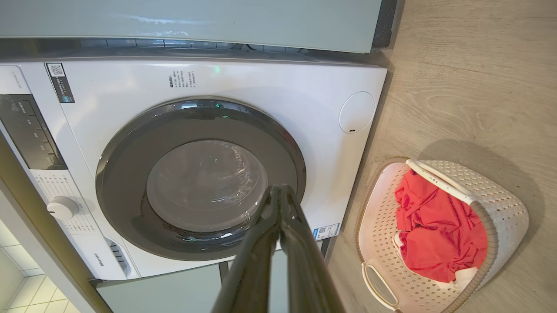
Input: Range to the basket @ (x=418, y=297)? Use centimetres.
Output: 41.0 cm
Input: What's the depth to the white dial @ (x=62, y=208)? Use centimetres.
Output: 44.3 cm
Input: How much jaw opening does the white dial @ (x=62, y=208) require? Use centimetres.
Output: 5.3 cm
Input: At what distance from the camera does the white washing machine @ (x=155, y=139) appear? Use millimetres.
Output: 423 mm
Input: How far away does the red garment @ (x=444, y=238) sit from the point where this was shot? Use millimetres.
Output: 377 mm
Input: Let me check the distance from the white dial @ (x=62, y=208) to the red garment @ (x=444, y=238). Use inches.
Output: 30.2 in
